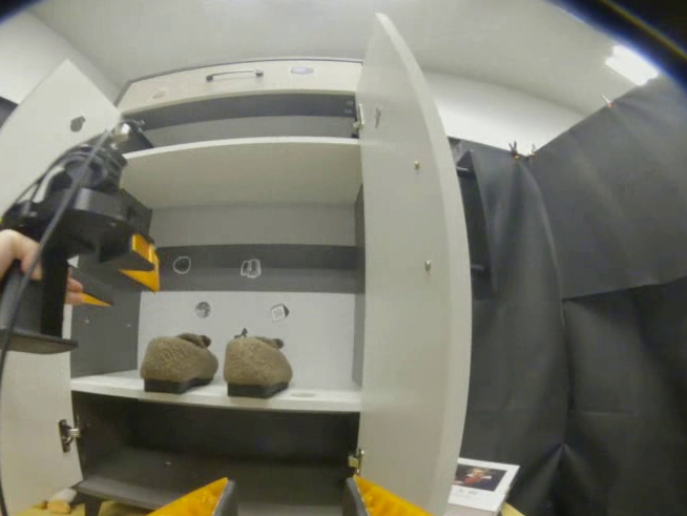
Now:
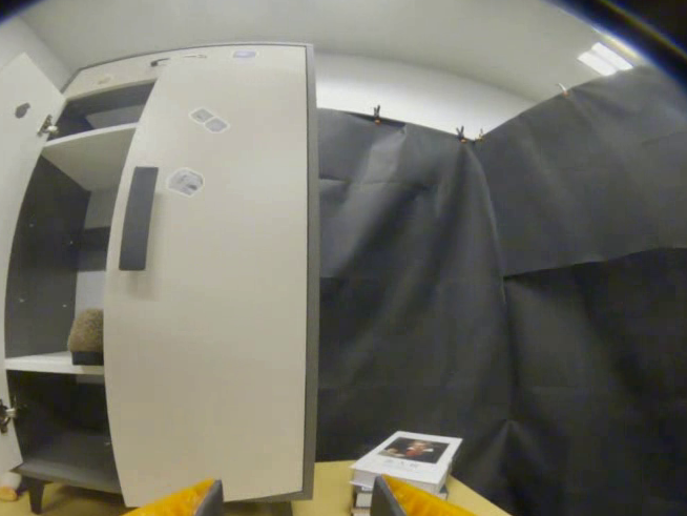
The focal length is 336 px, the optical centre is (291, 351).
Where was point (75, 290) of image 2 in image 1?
[138, 311]
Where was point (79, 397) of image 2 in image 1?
[143, 417]
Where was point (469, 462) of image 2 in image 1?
[522, 488]
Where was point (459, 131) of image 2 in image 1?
[512, 147]
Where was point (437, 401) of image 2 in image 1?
[496, 427]
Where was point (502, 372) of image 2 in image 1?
[559, 396]
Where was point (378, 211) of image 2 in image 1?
hidden
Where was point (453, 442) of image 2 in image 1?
[510, 469]
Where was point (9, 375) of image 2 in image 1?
[75, 396]
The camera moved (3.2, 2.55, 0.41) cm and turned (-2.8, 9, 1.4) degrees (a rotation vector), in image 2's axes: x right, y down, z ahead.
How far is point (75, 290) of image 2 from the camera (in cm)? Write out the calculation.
Same point in image 1: (138, 311)
Lens distortion: too large to triangulate
Depth ≈ 64.5 cm
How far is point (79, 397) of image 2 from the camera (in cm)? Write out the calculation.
Same point in image 1: (143, 417)
Lens distortion: too large to triangulate
Depth ≈ 63.2 cm
